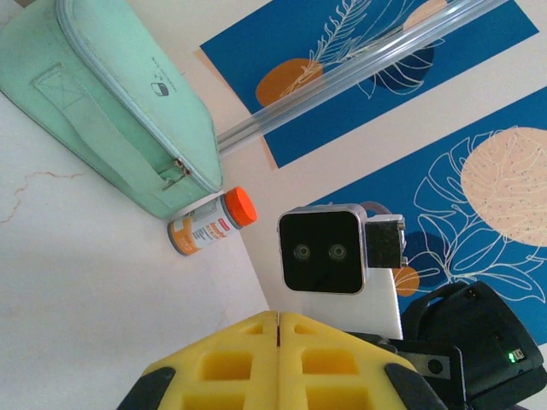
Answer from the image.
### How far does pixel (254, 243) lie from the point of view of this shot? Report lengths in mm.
767

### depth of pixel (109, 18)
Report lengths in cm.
35.4

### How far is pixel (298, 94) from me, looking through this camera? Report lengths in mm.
781

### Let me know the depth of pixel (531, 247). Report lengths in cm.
61.1

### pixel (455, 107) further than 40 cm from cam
Yes

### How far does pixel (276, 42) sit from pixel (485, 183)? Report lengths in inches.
19.2

